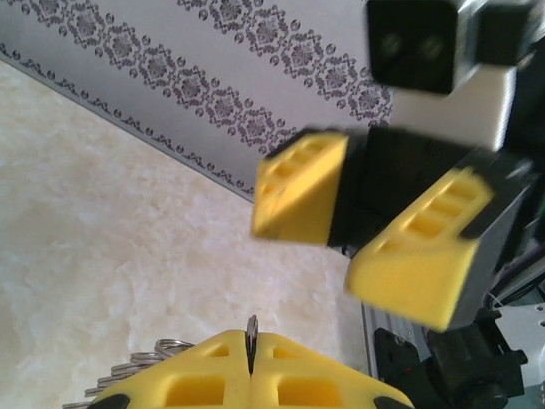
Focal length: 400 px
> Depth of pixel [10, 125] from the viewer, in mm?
445 mm
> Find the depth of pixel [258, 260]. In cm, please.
51.7 cm
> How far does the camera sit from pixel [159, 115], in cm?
64.0 cm
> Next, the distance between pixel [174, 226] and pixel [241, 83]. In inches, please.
10.0 in
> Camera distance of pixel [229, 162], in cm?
67.4 cm
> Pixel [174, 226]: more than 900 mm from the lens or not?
nope
